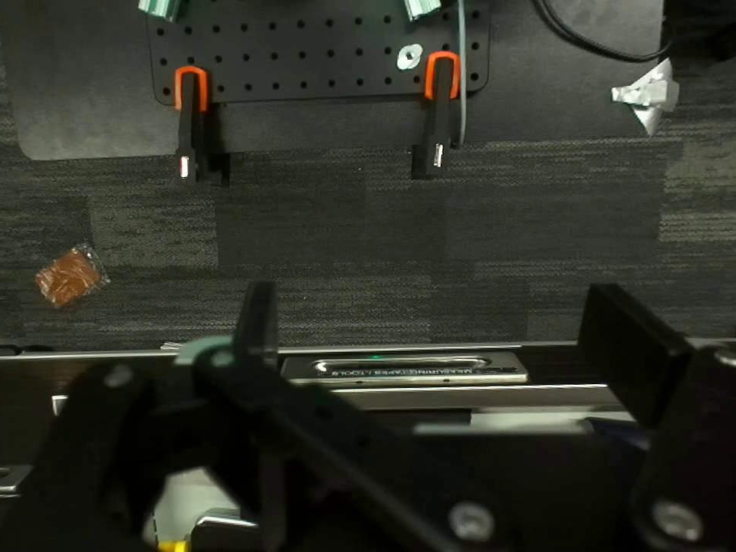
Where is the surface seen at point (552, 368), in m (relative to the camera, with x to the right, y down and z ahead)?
(0.172, 0.087, 0.541)

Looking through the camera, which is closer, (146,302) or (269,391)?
(269,391)

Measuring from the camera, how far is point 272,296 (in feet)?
0.47

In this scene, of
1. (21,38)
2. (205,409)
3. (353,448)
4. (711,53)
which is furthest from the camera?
(711,53)

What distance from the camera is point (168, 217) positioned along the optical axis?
4.807 ft

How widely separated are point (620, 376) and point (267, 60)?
48.8 centimetres

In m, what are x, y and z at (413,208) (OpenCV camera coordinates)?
(0.115, -0.173, 1.458)

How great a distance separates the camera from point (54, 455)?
0.273 feet

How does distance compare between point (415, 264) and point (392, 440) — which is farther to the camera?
point (415, 264)

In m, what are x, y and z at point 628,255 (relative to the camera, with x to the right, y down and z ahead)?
(0.655, -0.051, 1.473)

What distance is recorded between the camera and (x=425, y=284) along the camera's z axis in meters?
1.50

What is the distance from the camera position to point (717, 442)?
0.288 feet

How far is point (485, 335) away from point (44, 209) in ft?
4.04

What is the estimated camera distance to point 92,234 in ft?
4.84

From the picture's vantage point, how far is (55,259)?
1.49m

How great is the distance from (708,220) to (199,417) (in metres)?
1.61

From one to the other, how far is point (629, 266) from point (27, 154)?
136.8cm

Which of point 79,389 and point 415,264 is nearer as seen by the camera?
point 79,389

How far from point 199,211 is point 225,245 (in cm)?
11.3

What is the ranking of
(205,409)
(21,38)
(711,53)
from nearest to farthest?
1. (205,409)
2. (21,38)
3. (711,53)

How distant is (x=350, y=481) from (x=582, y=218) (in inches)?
58.71

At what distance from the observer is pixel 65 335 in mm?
1537

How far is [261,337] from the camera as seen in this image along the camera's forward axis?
12.5 cm
